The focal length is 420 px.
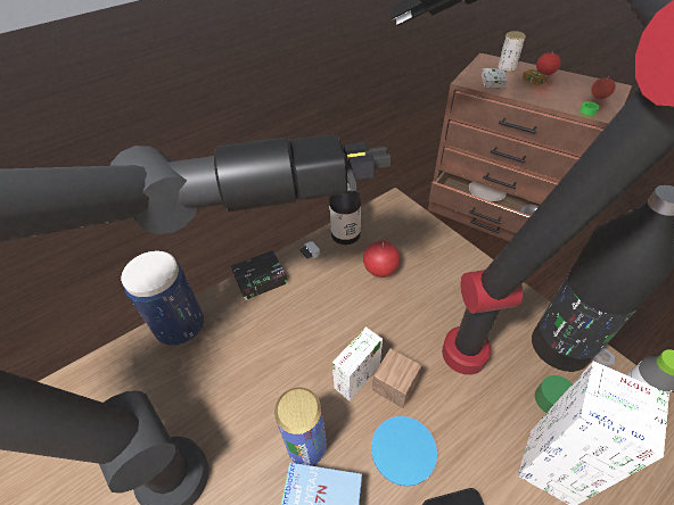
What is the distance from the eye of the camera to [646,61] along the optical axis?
0.231 meters

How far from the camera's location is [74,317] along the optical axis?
5.340ft

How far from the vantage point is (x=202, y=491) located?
53.7cm

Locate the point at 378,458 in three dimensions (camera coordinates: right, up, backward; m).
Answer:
(0.055, -0.273, -0.559)

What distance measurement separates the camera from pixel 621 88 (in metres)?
1.454

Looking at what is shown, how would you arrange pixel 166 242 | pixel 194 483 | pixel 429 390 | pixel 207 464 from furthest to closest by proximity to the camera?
pixel 166 242
pixel 429 390
pixel 207 464
pixel 194 483

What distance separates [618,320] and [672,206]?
16.8cm

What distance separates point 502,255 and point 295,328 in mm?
373

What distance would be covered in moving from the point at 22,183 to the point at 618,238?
1.849ft

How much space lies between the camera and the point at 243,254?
1.823m

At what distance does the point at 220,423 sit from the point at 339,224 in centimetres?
38.8

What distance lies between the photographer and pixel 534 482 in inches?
20.95

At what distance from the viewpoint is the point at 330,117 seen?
254.1 cm

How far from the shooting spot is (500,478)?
54.4 cm

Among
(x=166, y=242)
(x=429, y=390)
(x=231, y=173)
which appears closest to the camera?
(x=231, y=173)

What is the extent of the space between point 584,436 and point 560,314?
0.205m

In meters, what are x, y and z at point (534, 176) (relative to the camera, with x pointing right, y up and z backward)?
(0.729, 0.281, -1.554)

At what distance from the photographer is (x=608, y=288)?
1.629 feet

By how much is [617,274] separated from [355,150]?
0.328m

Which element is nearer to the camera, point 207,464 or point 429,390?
point 207,464

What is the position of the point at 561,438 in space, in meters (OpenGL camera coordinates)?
(0.230, -0.190, -0.433)

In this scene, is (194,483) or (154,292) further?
(154,292)
